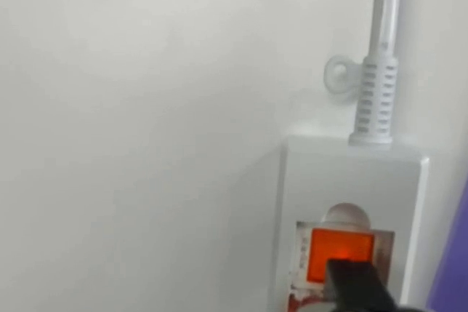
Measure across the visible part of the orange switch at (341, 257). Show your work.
Actual size ≈ 2.1 cm
Endpoints: (310, 254), (371, 260)
Size in pixels = √((371 − 310)² + (260 − 254)²) = 61 px
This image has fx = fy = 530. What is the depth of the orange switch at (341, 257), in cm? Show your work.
Distance = focal length × actual size ÷ size in pixels = 530 × 2.1 ÷ 61 = 18.2 cm
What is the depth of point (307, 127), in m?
0.211
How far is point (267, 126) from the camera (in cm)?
21.3
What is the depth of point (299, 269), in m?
0.188
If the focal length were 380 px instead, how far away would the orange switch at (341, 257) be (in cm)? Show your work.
Distance = focal length × actual size ÷ size in pixels = 380 × 2.1 ÷ 61 = 13.1 cm
